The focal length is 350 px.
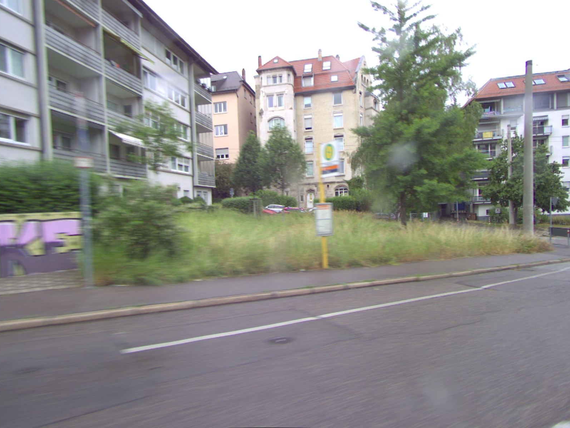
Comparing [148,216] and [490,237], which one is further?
[490,237]

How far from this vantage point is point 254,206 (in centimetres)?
2909

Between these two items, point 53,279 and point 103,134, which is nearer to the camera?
point 53,279

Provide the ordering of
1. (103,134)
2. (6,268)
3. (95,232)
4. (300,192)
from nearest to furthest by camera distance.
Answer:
(6,268)
(95,232)
(103,134)
(300,192)

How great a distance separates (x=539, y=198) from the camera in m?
39.7

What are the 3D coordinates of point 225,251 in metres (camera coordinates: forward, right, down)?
(9.03, -1.55, 0.93)

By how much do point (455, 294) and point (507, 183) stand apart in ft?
130

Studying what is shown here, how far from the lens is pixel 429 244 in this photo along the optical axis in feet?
42.8

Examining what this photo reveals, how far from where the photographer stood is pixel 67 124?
1964 centimetres

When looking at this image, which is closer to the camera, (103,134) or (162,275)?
(162,275)

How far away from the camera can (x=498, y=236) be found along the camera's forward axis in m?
16.0

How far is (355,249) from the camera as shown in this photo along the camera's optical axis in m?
10.9

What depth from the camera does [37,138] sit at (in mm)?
16339

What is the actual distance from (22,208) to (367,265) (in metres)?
8.93

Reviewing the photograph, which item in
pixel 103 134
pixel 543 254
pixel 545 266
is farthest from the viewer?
pixel 103 134

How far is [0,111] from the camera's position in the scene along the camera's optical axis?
14.7 meters

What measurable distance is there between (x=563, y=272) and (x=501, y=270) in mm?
1647

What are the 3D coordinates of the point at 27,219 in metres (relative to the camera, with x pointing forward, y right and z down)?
(7.07, -5.34, 0.11)

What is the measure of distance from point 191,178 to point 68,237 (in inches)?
995

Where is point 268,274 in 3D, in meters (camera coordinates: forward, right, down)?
(8.98, -0.44, 1.49)

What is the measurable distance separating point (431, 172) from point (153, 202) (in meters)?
14.3

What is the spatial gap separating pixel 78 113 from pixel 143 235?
3.10 metres

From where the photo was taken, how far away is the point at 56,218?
24.1ft
